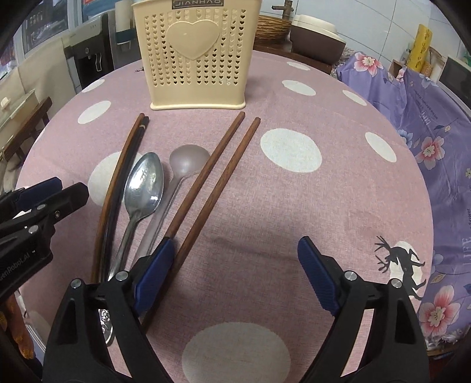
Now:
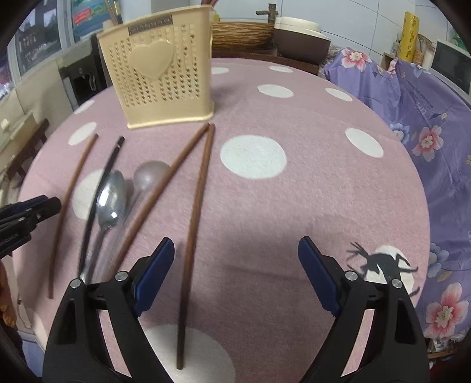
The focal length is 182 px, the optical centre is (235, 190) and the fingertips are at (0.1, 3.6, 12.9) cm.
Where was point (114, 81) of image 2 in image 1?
[144, 57]
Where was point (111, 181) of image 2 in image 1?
[144, 164]
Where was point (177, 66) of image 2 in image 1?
[220, 49]
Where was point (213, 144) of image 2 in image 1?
[253, 134]
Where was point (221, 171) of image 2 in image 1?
[265, 163]
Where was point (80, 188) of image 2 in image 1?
[98, 170]
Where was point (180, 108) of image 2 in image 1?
[214, 94]
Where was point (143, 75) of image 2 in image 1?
[180, 54]
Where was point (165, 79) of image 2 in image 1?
[203, 62]
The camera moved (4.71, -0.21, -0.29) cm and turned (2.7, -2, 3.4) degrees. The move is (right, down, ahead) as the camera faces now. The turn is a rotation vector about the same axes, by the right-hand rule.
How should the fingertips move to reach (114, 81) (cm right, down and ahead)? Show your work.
Match in image 1: (144, 57)
Lens distortion: too large to triangulate
Depth by eye ≈ 16.3 cm
Right of the camera ≈ -15.7 cm
Down from the camera ≈ -14.0 cm
Offset = (right, down, depth) - fingertips = (-15.7, -14.0, 16.3) - (0.1, 3.6, 12.9) = (-15.8, -17.6, 3.4) cm
Would the fingertips close on that exact spot? no
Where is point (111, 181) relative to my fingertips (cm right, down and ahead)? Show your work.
Match in image 1: (144, 164)
Lens distortion: too large to triangulate
Depth by eye ≈ 13.9 cm
Right of the camera ≈ -11.6 cm
Down from the camera ≈ -0.8 cm
Offset = (right, down, depth) - fingertips = (-11.6, -0.8, 13.9) - (0.1, 3.6, 12.9) = (-11.7, -4.4, 1.0) cm
Would the fingertips close on that exact spot? no
